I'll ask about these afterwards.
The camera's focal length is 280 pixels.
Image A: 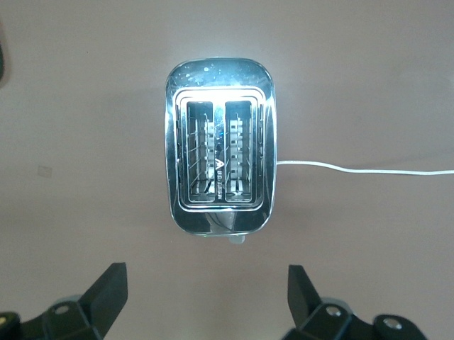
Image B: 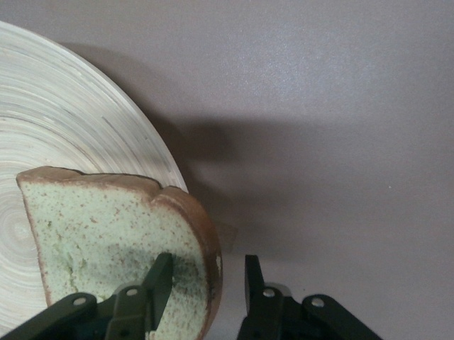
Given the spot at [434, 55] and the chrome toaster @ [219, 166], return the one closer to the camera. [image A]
The chrome toaster @ [219, 166]
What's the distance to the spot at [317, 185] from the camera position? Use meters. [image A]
Around 0.569 m
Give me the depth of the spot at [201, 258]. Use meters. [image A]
Around 0.599 m
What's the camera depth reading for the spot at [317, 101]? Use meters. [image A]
Around 0.541 m
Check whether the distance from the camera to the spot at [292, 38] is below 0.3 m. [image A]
No
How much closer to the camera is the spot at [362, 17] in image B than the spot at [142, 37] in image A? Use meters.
0.358 m
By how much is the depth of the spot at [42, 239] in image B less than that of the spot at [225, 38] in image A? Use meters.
0.339 m
